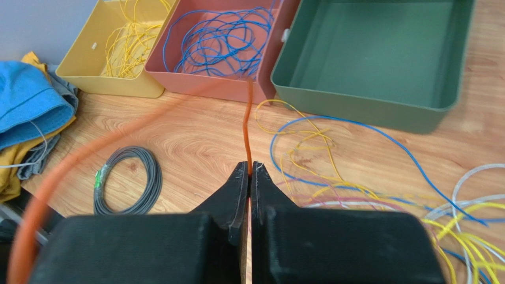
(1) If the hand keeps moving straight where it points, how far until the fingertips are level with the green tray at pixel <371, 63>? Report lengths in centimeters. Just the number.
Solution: 20.4
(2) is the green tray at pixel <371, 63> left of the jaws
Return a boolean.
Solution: false
